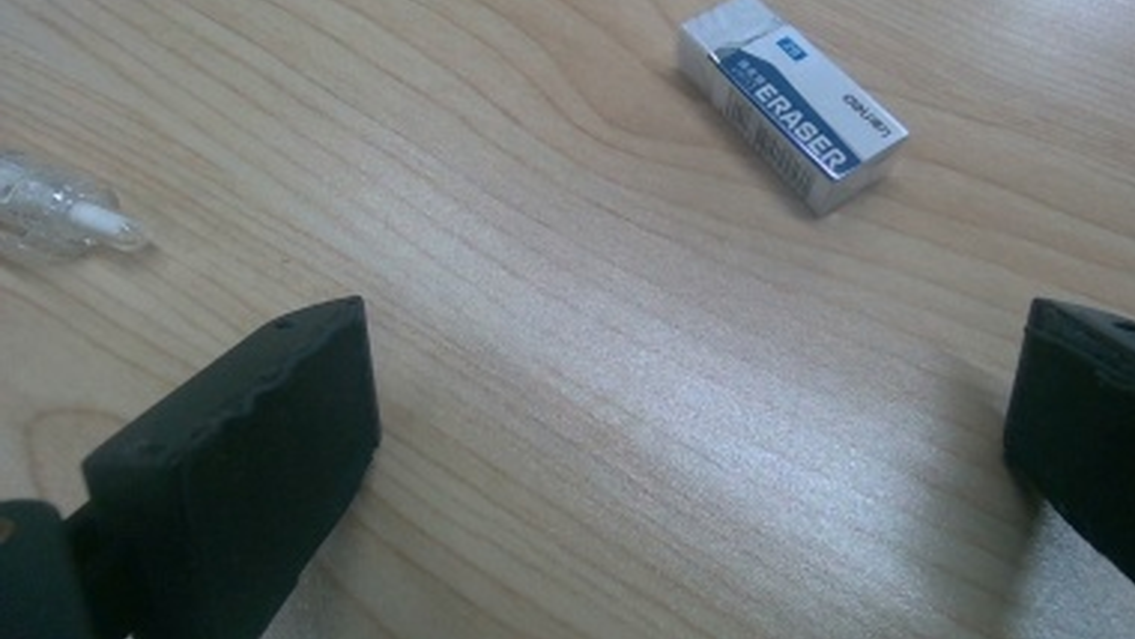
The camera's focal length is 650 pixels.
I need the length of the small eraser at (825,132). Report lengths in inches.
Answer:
About 1.8 inches, I think.
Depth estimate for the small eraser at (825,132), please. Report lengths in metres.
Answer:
Looks like 0.109 metres.
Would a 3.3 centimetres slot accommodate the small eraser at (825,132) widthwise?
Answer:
yep
